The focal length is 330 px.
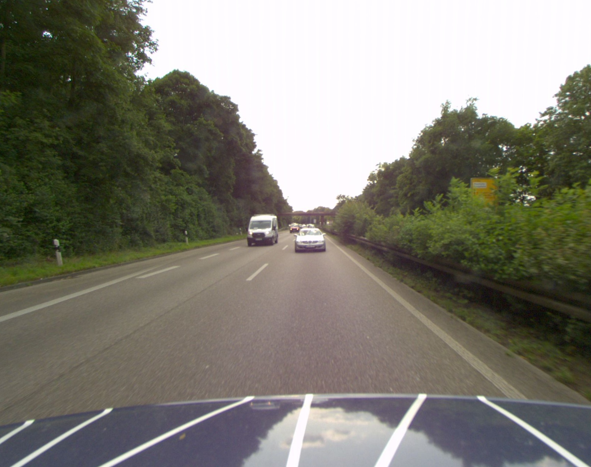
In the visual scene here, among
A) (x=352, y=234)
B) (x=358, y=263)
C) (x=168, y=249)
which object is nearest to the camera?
(x=358, y=263)

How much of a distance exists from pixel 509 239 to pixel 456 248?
3.77ft

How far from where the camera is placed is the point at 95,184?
62.2ft

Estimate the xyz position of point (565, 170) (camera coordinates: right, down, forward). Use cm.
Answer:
(2311, -538, 2742)

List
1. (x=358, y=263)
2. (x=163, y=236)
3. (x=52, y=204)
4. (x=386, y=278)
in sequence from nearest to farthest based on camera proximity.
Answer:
1. (x=386, y=278)
2. (x=358, y=263)
3. (x=52, y=204)
4. (x=163, y=236)

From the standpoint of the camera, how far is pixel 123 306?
766 centimetres

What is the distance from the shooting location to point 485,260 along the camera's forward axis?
4.86m

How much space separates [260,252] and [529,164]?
30.2 m

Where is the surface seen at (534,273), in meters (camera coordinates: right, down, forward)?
(3.06, 0.50, 4.13)

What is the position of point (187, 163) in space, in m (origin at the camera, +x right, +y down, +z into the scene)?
(-12.25, -8.13, 39.08)

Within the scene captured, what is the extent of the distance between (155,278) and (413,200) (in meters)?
50.8

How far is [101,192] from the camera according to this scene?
64.0 ft

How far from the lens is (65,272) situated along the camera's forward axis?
12204 mm

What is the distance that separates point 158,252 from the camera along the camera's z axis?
2009 centimetres

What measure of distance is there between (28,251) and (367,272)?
1306 centimetres

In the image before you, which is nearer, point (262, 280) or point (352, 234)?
point (262, 280)

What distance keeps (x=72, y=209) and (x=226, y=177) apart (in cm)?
3160

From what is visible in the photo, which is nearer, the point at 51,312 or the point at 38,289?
the point at 51,312

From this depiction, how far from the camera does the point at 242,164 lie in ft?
209

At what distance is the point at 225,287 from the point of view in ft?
31.1

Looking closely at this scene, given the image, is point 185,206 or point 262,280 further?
point 185,206

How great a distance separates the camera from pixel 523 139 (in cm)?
3664

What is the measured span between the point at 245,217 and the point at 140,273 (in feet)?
136
